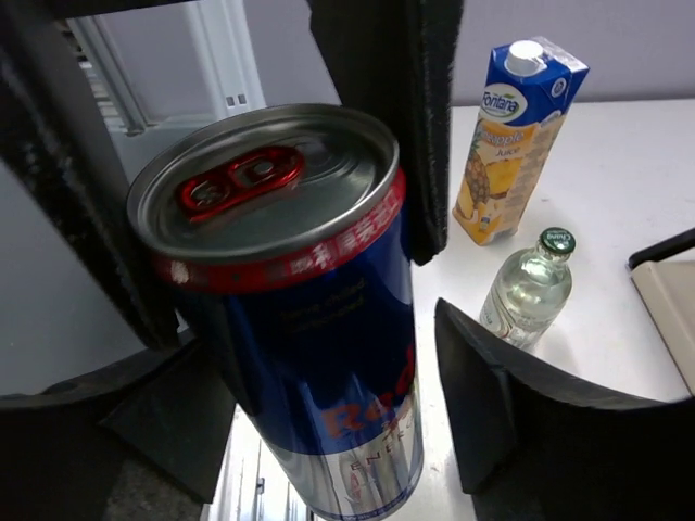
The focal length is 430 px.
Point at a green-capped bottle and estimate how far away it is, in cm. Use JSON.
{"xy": [529, 283], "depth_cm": 36.4}
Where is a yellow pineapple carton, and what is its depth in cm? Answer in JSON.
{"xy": [512, 141], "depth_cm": 42.1}
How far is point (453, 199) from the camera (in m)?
0.60
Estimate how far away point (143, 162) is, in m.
0.65
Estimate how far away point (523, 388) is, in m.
0.07
